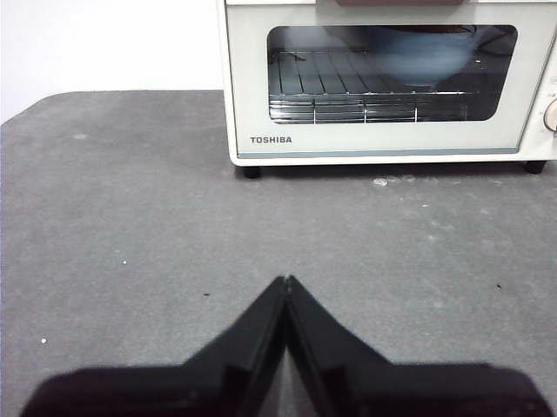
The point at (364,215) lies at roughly 14.8 inches from the camera.
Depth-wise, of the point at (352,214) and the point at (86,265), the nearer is the point at (86,265).
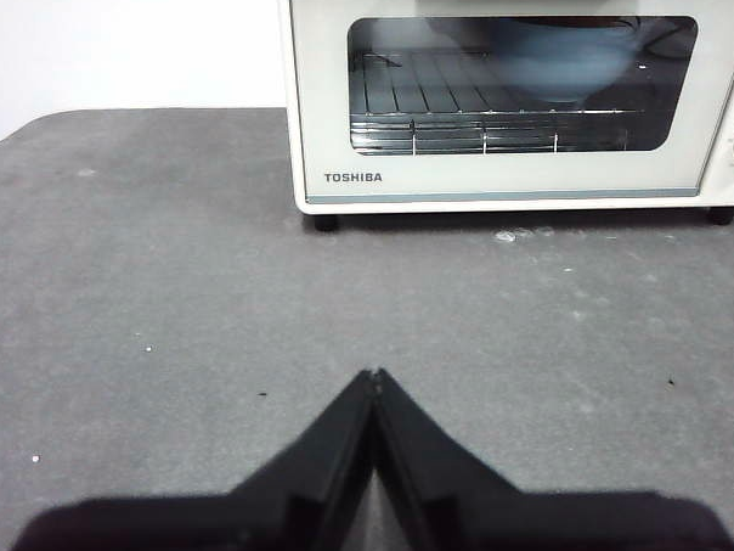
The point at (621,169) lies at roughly 15.8 inches from the camera.
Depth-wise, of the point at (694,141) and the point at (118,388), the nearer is the point at (118,388).
